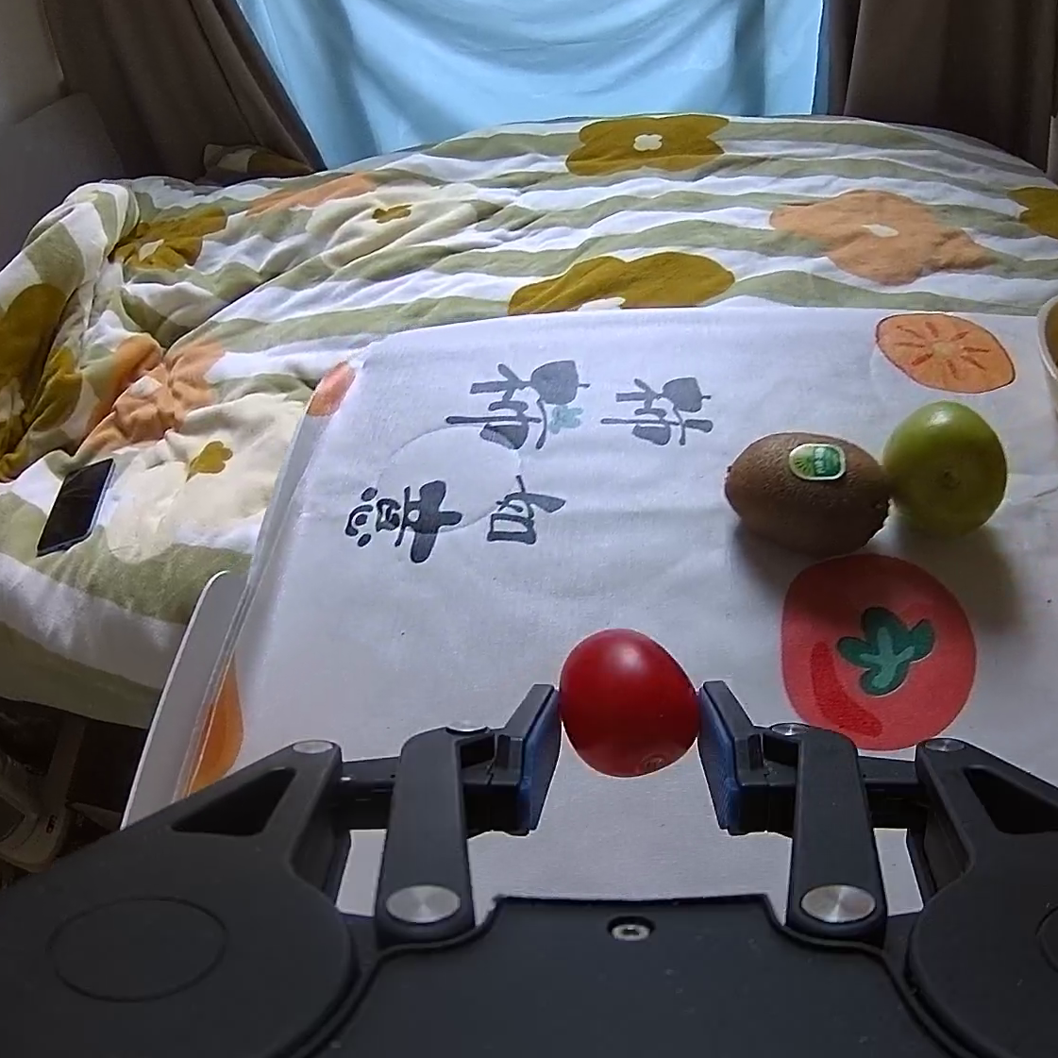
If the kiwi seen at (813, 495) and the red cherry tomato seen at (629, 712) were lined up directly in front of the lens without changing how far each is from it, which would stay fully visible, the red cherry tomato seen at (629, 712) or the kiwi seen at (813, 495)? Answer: The red cherry tomato
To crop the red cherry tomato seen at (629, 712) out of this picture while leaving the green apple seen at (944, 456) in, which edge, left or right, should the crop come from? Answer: Left
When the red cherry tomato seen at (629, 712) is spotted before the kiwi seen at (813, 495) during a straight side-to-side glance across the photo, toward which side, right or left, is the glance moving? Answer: Right
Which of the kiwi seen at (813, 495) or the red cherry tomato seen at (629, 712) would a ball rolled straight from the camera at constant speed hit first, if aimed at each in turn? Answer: The red cherry tomato
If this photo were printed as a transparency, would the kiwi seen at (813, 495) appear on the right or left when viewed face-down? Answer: Left
